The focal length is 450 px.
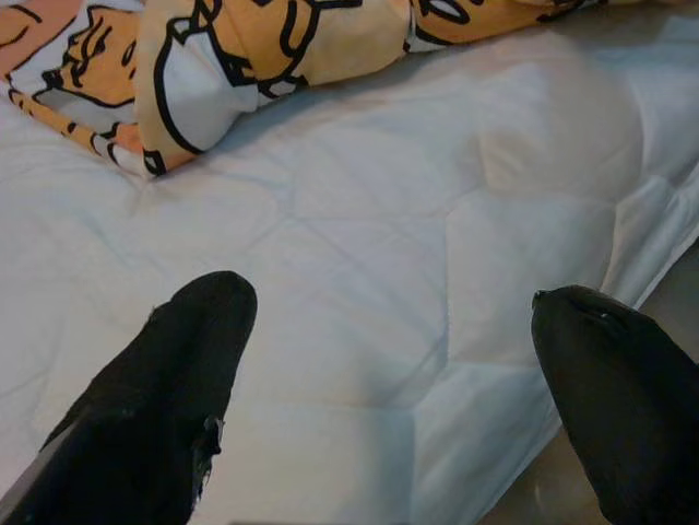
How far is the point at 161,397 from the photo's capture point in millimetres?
62

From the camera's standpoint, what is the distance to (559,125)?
1.010 ft

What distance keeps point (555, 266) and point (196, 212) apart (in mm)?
240

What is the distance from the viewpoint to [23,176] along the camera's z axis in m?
0.36

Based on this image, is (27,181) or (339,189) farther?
(27,181)

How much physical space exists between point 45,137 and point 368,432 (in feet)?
1.22

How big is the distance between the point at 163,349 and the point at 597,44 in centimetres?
39.3

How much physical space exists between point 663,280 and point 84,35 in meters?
0.57

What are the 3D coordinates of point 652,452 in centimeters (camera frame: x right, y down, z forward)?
(4.3, 2.7, 6.3)

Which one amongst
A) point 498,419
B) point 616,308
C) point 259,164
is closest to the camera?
point 616,308

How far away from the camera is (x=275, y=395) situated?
0.24m

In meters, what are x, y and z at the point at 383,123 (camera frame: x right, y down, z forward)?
(0.021, -0.100, 0.318)

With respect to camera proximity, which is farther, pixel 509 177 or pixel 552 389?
pixel 509 177

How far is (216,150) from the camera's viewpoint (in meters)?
0.33

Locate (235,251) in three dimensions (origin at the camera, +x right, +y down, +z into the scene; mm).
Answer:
(-76, -7, 286)

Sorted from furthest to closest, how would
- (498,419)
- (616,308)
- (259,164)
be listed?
1. (259,164)
2. (498,419)
3. (616,308)

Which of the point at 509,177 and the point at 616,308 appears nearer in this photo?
the point at 616,308

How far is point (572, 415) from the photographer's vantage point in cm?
8.2

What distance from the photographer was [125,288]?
0.29 m

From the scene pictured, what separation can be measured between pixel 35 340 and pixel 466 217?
0.28m

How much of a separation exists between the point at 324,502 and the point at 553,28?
370 millimetres

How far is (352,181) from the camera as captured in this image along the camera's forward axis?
0.980 ft

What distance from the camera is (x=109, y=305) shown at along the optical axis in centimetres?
28.3
